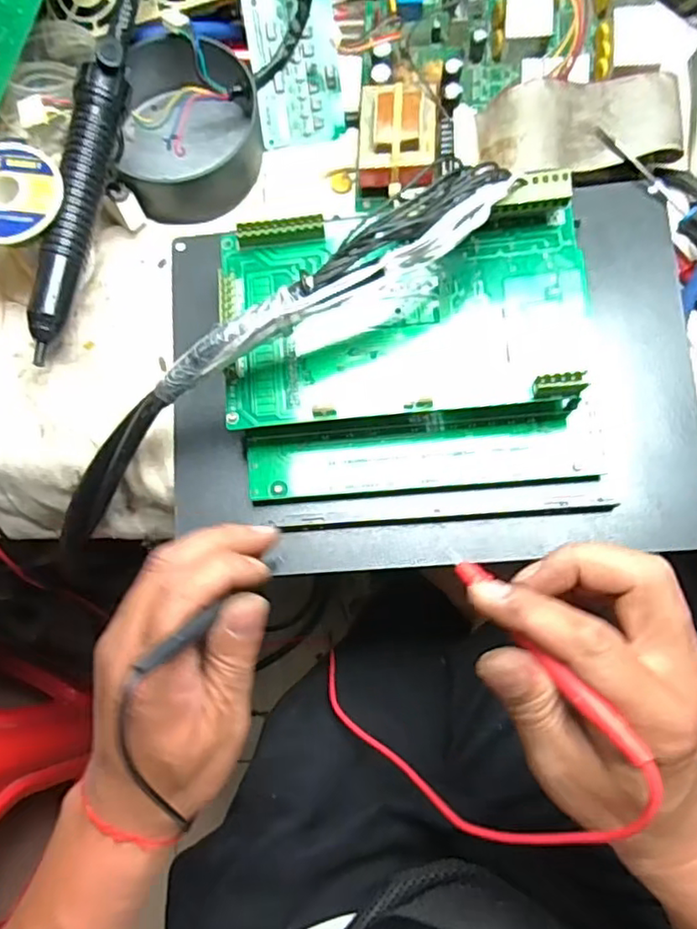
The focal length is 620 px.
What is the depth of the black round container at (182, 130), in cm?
40.6
